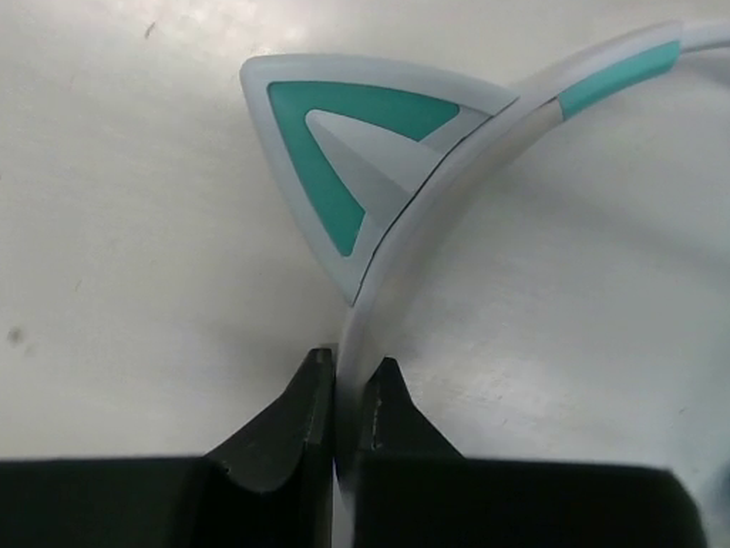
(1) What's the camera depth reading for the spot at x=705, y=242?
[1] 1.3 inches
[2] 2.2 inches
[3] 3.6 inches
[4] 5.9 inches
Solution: 4
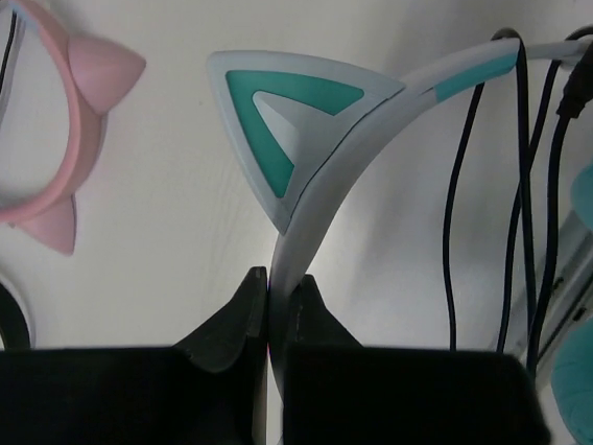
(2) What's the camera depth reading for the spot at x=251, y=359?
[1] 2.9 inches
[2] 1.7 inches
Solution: 1
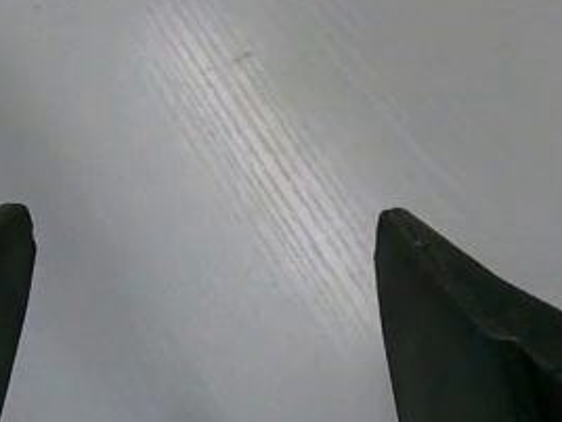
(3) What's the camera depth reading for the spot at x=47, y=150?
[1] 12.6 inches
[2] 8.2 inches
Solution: 1
